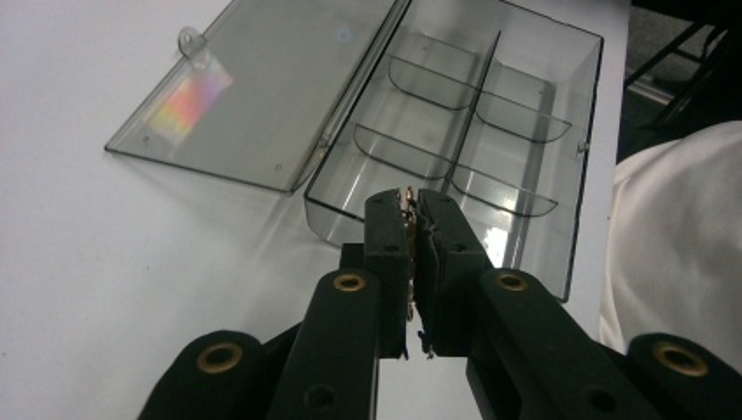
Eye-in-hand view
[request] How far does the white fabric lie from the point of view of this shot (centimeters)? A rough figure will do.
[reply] about 25 cm
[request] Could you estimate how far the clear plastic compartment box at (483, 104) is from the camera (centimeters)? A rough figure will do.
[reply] about 24 cm
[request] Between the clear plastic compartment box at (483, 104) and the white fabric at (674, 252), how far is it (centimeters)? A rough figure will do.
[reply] about 16 cm
